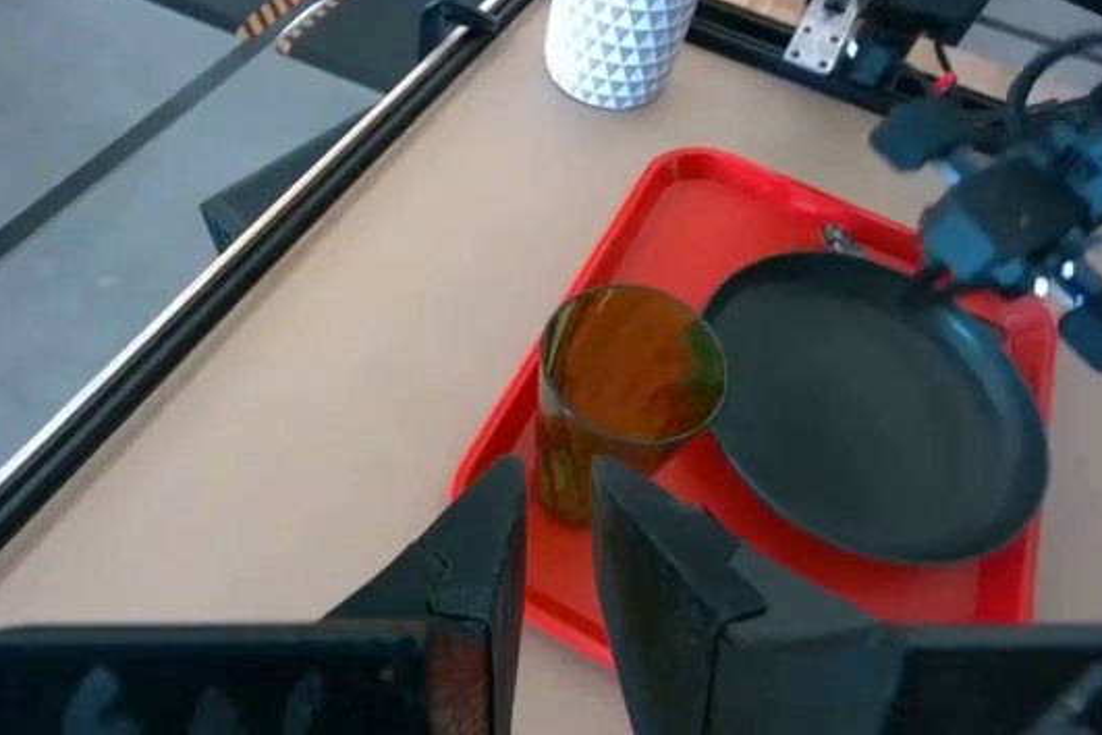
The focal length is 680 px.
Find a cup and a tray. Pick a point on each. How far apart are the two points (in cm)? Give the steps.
Cup: pixel (619, 28), depth ≈ 55.1 cm
Tray: pixel (714, 214), depth ≈ 53.5 cm
Difference across the image ≈ 17.4 cm
Depth difference = 55.1 - 53.5 = 1.6 cm
Distance = √(difference across the image² + depth difference²) = √(17.4² + 1.6²) = 17.5 cm
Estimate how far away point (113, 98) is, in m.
1.76
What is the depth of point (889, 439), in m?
0.45
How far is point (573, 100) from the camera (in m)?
0.59
